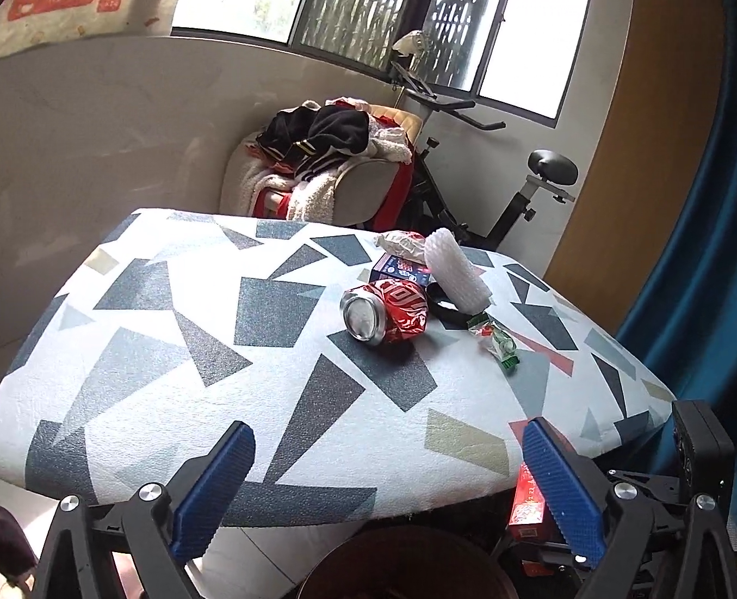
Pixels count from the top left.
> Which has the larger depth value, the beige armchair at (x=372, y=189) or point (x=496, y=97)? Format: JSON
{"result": "point (x=496, y=97)"}
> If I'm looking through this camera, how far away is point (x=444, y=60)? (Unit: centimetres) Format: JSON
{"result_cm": 164}
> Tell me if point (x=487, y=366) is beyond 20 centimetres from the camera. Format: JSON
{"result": true}
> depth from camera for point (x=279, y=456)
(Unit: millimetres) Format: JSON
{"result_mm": 227}
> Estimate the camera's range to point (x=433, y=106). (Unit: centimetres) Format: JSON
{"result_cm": 110}
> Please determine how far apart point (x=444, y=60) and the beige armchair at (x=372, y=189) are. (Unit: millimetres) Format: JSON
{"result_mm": 1304}
